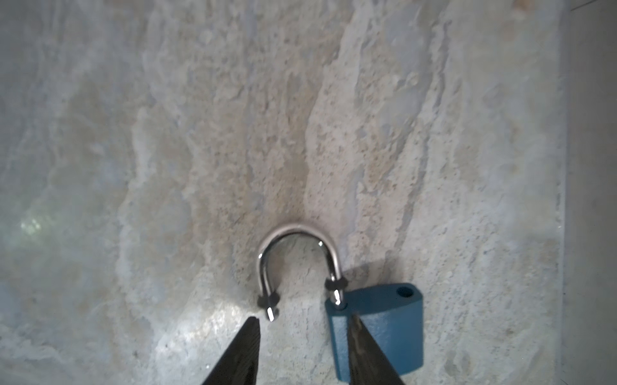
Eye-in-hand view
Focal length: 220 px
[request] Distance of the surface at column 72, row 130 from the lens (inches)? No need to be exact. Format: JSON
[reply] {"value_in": 3}
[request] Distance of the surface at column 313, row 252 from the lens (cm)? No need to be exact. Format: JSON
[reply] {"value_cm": 10}
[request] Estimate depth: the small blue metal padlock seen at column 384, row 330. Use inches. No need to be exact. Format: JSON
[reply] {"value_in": 4}
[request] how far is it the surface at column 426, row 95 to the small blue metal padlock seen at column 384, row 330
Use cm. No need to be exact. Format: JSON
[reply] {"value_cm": 10}
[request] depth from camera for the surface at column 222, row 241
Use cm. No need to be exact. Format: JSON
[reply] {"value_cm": 9}
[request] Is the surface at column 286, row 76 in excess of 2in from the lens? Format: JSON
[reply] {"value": true}
